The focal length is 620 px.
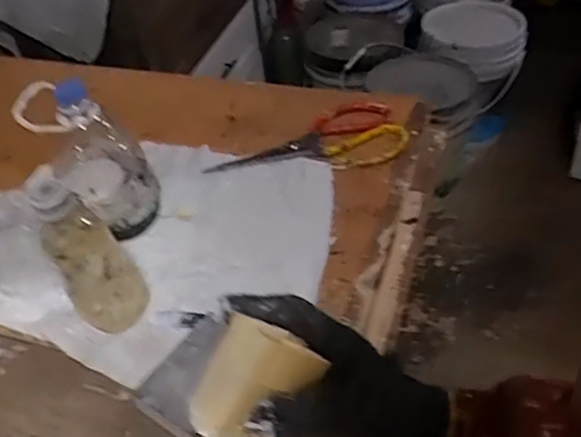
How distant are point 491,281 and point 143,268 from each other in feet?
4.042

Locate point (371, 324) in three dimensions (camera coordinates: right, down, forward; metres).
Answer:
(0.074, 0.097, 0.565)

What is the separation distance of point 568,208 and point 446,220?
1.106 feet

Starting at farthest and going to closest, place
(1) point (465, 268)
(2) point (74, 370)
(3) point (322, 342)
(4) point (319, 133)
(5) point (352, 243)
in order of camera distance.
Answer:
(1) point (465, 268)
(4) point (319, 133)
(5) point (352, 243)
(2) point (74, 370)
(3) point (322, 342)

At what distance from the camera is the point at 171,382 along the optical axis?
1.674 ft

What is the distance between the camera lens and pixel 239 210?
0.671 metres

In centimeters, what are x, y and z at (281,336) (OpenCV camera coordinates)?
(-0.5, 7.2, 37.8)

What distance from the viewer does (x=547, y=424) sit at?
1.204 ft

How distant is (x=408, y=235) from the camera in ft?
2.079

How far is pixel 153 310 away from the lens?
0.585 metres

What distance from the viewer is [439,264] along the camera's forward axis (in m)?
1.672

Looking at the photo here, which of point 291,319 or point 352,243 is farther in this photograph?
point 352,243

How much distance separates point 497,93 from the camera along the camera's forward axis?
167.1cm

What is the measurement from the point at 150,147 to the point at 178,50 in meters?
0.830

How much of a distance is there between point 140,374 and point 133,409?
40 mm

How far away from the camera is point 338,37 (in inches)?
77.71

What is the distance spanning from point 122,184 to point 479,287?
122.8 cm

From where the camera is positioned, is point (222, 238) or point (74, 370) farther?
point (222, 238)

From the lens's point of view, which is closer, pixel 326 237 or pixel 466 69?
pixel 326 237

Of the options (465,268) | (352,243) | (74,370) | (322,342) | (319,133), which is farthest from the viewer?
(465,268)

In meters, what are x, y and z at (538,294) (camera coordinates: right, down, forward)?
(0.665, 0.202, 1.673)

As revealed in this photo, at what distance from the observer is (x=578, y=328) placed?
1.707 meters

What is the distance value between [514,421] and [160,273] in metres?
0.366
